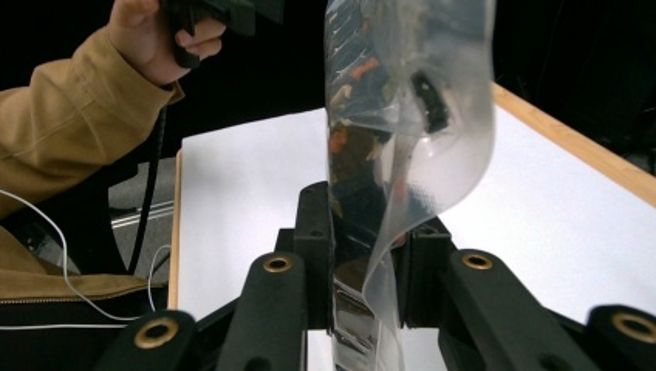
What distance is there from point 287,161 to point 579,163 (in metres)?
0.382

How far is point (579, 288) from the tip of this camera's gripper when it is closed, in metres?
0.300

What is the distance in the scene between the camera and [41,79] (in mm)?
349

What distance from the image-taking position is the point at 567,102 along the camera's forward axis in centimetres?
140.9

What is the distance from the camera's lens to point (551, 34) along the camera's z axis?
1260mm

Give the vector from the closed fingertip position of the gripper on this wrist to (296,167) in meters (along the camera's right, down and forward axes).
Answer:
(-0.052, -0.031, 0.354)

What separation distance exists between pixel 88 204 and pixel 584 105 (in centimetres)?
169.8

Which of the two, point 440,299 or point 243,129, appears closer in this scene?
point 440,299

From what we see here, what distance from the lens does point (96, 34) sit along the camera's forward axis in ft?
1.080

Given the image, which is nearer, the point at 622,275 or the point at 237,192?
the point at 622,275

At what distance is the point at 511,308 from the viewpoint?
58 millimetres

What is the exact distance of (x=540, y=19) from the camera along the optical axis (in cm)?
123.6

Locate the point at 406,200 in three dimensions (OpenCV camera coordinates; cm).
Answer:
(1.9, 0.4, 8.1)

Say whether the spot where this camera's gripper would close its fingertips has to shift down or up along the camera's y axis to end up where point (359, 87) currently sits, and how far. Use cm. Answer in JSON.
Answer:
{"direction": "up", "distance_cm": 3.0}

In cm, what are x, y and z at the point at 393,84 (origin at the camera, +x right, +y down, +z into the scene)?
(1.5, -2.4, 7.9)

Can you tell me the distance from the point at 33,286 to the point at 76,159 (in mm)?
141

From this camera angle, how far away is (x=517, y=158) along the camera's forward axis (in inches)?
17.38

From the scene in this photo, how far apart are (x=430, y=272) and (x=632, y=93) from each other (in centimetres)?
165.2

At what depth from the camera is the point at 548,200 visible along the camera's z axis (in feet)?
1.253

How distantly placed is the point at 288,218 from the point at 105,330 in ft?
0.696

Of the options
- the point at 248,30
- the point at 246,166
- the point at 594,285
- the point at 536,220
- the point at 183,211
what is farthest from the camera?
the point at 246,166

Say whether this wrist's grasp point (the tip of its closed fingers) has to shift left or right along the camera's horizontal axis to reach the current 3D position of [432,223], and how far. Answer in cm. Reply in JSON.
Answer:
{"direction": "right", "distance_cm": 1.7}

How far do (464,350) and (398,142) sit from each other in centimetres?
4.6

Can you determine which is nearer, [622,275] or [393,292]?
[393,292]

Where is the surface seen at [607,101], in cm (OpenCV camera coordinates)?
(109.8, -33.2, 131.1)

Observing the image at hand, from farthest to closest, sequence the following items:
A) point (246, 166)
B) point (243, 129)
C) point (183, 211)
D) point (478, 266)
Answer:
point (243, 129) > point (246, 166) > point (183, 211) > point (478, 266)

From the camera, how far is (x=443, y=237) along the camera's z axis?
79mm
